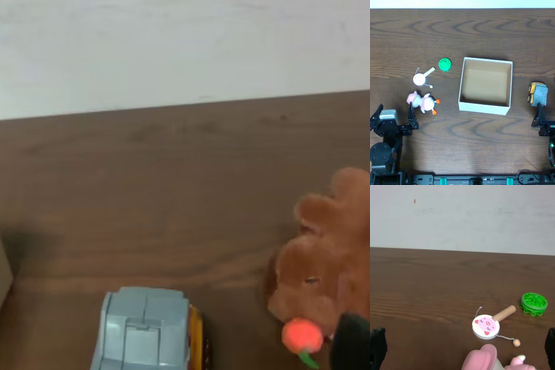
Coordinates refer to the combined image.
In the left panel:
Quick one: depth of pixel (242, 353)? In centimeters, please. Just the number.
28.2
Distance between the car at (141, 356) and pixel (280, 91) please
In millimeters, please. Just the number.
506
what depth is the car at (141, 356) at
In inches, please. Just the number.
8.0
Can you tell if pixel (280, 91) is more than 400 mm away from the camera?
yes
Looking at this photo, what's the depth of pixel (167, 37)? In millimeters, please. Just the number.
564
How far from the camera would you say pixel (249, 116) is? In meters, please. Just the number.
0.585
